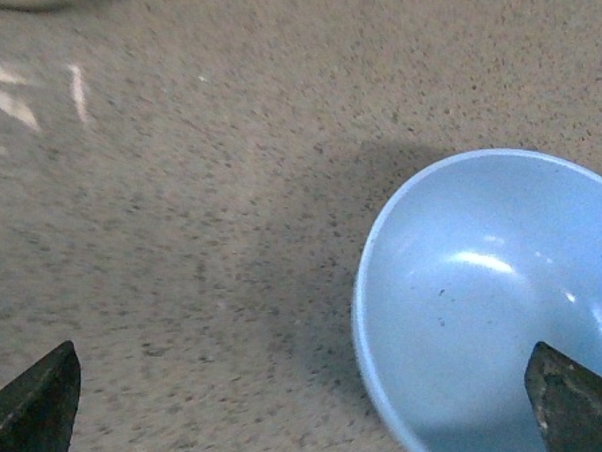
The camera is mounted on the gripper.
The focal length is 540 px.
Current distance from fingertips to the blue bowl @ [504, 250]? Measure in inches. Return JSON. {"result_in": 6.6}
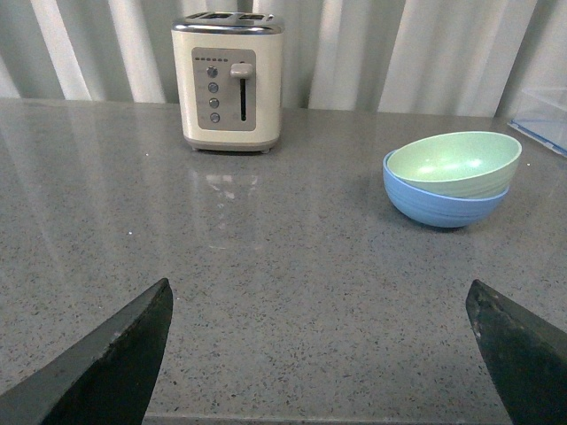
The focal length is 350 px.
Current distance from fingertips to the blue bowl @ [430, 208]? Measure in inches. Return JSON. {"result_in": 11.7}
